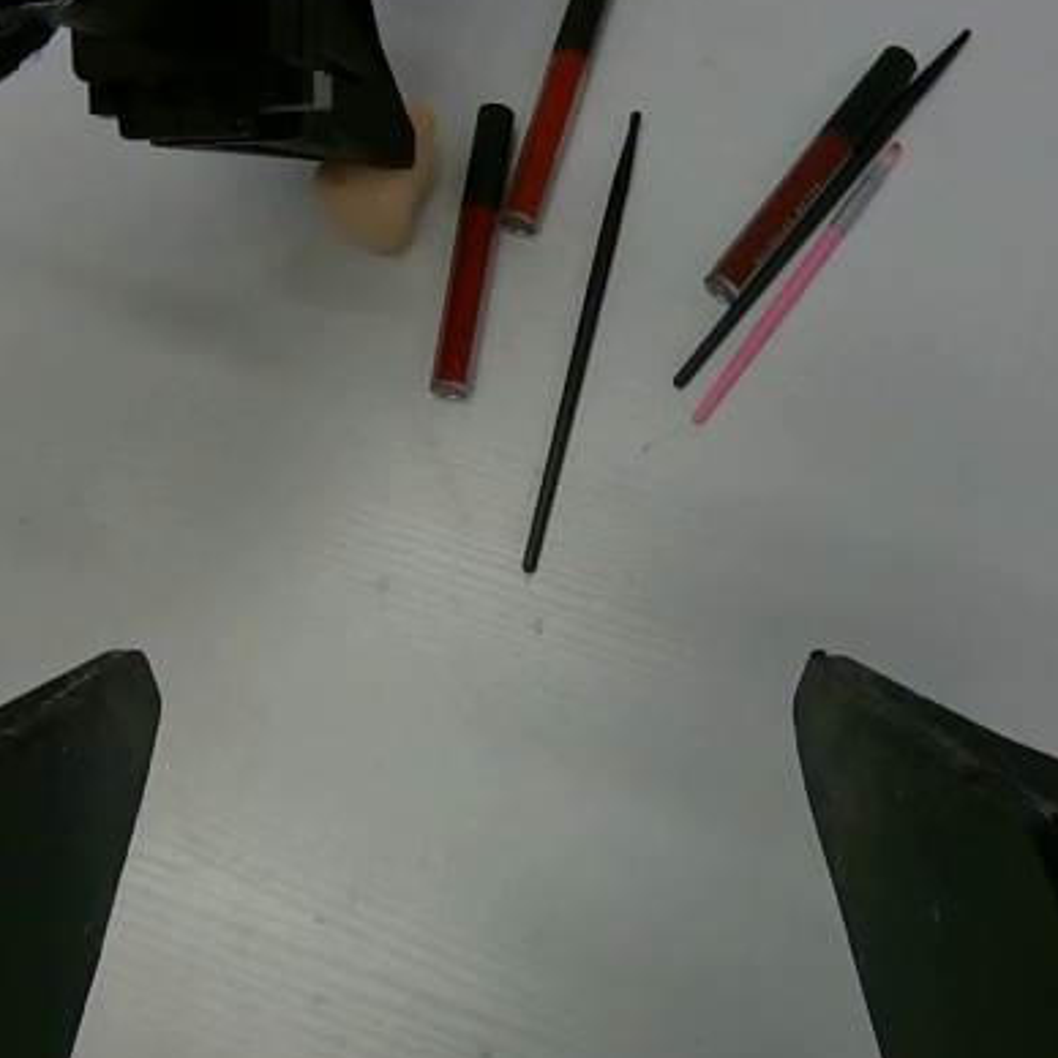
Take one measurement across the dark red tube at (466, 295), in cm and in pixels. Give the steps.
Real size ≈ 10.3 cm
Edges: (449, 400), (498, 104)
Apparent size = sqrt((498 - 449)^2 + (400 - 104)^2) = 300 px
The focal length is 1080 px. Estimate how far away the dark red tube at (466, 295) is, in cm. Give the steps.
Distance from the camera = focal length * real size / apparent size = 1080 * 10.3 / 300 = 37.1 cm
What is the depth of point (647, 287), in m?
0.359
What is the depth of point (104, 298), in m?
0.381
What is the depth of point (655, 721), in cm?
33.3
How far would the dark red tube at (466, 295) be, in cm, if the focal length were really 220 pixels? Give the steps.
Distance from the camera = focal length * real size / apparent size = 220 * 10.3 / 300 = 7.6 cm
